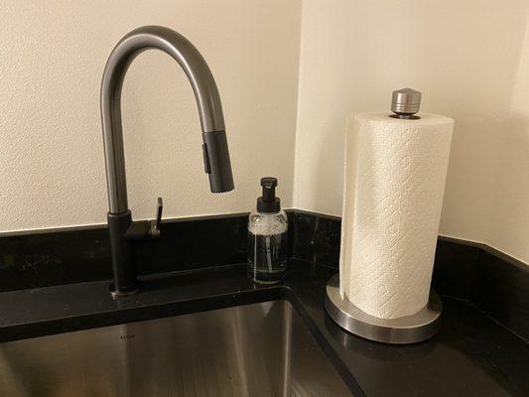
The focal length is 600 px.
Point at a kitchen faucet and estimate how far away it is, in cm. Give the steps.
Location: (117, 153)
Edges: (125, 294), (175, 32)
Size in the image = √((175 − 125)² + (294 − 32)²) = 267 px
Real size ≈ 38.1 cm
Distance = focal length × real size ÷ size in the image = 600 × 38.1 ÷ 267 = 85.6 cm
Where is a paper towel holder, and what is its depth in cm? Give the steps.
Location: (372, 323)
Edges: (380, 340), (406, 88)
Size in the image = √((406 − 380)² + (340 − 88)²) = 253 px
Real size ≈ 37.2 cm
Distance = focal length × real size ÷ size in the image = 600 × 37.2 ÷ 253 = 88.2 cm
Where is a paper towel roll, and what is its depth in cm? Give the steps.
Location: (391, 210)
Edges: (381, 318), (401, 119)
Size in the image = √((401 − 381)² + (318 − 119)²) = 200 px
Real size ≈ 27.8 cm
Distance = focal length × real size ÷ size in the image = 600 × 27.8 ÷ 200 = 83.4 cm
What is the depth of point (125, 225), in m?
0.945
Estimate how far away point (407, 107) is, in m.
0.829
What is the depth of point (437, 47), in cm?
92.3
